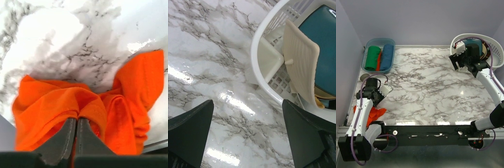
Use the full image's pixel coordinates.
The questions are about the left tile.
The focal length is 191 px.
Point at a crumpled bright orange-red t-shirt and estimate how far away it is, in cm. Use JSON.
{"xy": [134, 98], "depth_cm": 19.4}
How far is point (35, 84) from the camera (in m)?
0.224
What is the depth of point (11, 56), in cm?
23.7
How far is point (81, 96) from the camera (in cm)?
17.5
